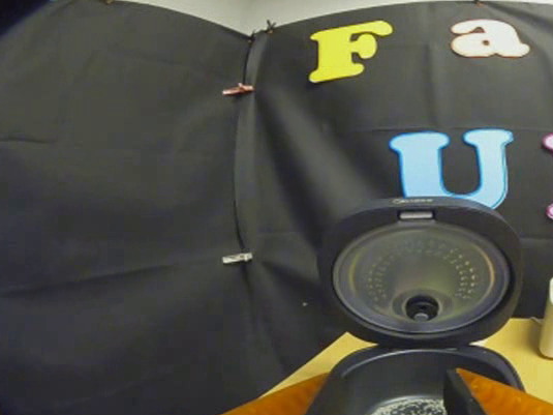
(1) How far does the black rice cooker seen at [409, 406] lie from the point of view of this shot? Tell me briefly.
Solution: Maybe 14.3 inches.
(2) Please tell me the depth of the spot at [277, 323] as seen from the camera. Tell me briefly.
Solution: The depth is 45.8 inches.
(3) How much further away from here is the spot at [340, 25] than the spot at [420, 70]? Tell me briefly.
Solution: Something like 6.1 inches.
(4) In this picture, how far from the camera is the spot at [365, 374]? Tell me briefly.
Solution: It's roughly 15.0 inches from the lens.
(5) The spot at [183, 221] is it farther from camera than the spot at [390, 312]? Return a boolean.
Solution: True
